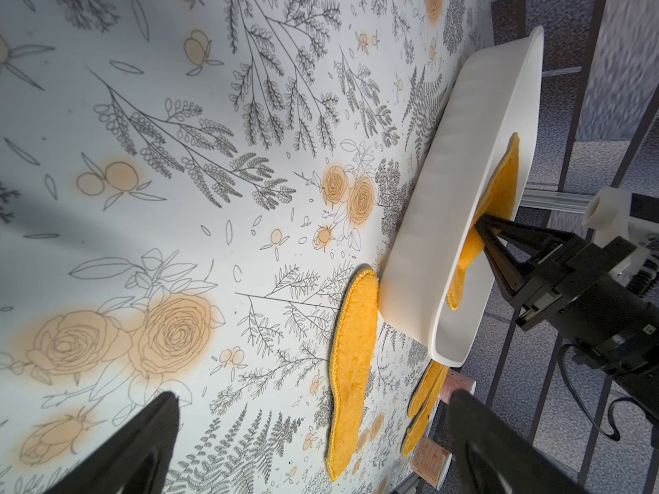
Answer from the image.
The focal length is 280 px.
the spot at (232, 326) vs the spot at (425, 79) nearer camera	the spot at (232, 326)
the spot at (122, 56) observed depth	10 cm
the spot at (409, 126) distance from lens	29 cm
